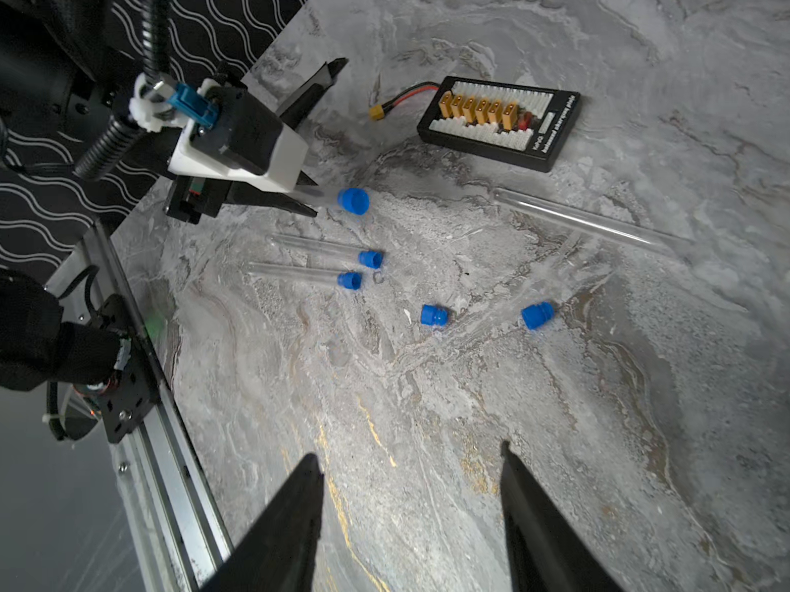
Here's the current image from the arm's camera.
Prompt: Say how far the tool tip is from the bare tube @ (590, 225). Reply in plain English.
Response: approx 24.5 centimetres

